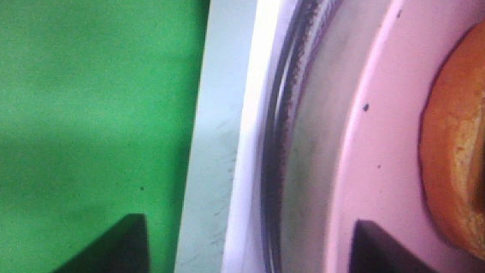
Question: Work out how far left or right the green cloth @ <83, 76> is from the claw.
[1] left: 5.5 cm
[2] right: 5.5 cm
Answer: [1] left: 5.5 cm

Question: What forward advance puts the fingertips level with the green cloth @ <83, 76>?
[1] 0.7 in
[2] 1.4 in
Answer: [2] 1.4 in

